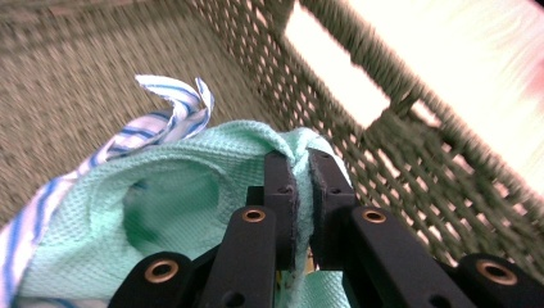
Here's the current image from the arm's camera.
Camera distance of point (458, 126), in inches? 4.5 in.
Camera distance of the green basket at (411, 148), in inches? 5.4 in.
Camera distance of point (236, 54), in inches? 9.6 in.
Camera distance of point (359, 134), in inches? 6.3 in.
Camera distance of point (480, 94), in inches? 12.7 in.
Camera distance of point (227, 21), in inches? 9.0 in.
